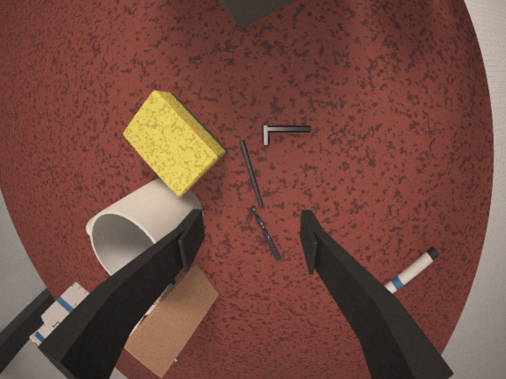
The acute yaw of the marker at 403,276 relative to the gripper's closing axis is 45°.
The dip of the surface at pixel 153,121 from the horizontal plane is 0°.
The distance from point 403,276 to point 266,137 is 0.257 m.
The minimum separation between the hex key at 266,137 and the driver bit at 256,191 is 0.017 m.
